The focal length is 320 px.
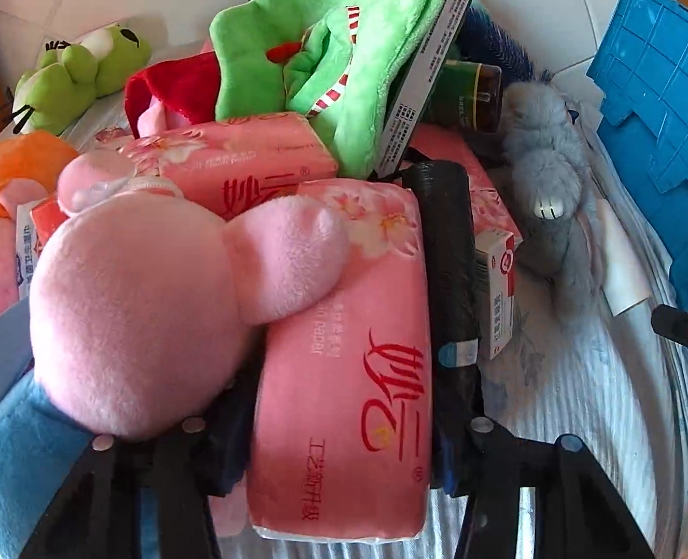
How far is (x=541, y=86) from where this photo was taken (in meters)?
0.18

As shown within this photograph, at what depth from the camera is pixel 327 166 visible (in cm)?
13.1

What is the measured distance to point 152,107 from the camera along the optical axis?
0.16m

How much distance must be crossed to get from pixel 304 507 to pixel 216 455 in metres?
0.03

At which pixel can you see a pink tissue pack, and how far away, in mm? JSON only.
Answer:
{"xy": [350, 346], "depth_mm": 82}

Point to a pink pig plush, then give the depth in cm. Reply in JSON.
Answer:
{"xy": [138, 315], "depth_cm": 6.2}

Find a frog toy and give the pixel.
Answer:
(75, 76)

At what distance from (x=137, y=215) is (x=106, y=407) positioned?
0.05 metres

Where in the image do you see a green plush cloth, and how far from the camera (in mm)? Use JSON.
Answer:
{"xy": [335, 35], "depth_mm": 162}

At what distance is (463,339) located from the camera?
0.393 feet

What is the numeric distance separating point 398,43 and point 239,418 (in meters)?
0.15

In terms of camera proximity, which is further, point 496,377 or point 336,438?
point 496,377

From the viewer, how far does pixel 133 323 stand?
61 mm

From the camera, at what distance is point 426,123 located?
0.674ft

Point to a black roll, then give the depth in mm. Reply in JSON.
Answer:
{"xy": [445, 253], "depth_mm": 123}

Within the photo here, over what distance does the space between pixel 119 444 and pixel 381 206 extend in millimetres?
109

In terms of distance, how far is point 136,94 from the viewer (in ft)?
0.53

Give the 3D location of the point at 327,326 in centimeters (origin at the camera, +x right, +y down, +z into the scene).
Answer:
(-0.4, 1.3, 8.4)

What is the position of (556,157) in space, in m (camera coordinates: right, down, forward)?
(0.143, -0.081, 0.168)

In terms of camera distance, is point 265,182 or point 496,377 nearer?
point 265,182

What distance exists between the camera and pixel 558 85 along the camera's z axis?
19.08 inches

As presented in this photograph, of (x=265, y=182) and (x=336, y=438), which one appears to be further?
(x=265, y=182)
